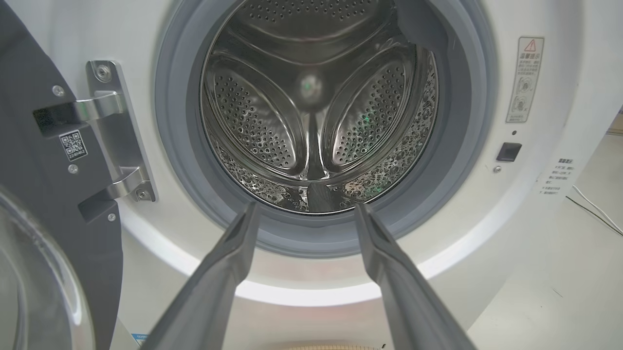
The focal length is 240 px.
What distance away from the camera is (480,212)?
28.4 centimetres

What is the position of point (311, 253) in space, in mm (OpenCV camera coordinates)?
(0, 99, 302)

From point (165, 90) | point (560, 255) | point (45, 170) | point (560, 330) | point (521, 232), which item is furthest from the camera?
point (560, 255)

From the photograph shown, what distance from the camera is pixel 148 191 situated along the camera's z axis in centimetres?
24.1

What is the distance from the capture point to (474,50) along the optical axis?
18.8 cm

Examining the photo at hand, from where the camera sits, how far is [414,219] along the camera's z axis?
0.281 meters

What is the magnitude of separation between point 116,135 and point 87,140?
0.117 feet

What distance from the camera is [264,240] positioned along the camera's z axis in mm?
289

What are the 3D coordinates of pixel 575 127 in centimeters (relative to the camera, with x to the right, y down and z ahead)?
(25.1, -4.8, 21.4)

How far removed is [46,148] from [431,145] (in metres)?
0.337

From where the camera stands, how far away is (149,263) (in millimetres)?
274

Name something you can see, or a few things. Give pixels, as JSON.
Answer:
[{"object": "door", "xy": [43, 203]}, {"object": "steel drum", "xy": [316, 111]}]

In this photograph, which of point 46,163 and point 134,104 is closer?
point 46,163

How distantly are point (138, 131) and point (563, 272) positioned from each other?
43.98 inches

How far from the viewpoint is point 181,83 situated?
0.195 metres

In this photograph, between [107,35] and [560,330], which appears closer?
[107,35]

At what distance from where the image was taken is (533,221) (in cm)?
27.4

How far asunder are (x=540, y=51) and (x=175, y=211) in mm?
385
